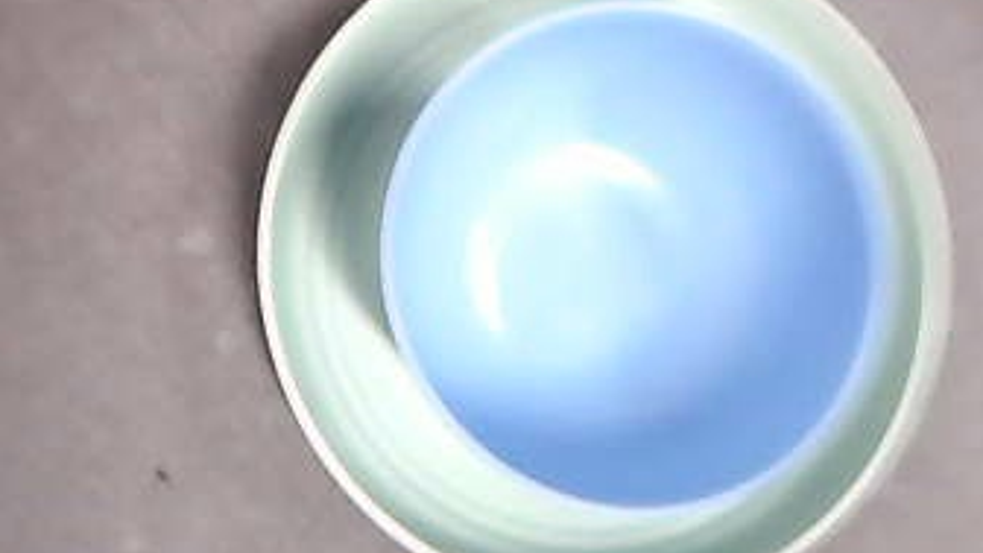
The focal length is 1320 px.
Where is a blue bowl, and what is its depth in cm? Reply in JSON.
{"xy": [639, 279], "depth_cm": 40.2}
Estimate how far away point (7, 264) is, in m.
0.38
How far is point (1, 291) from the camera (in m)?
0.38
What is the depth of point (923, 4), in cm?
42.3
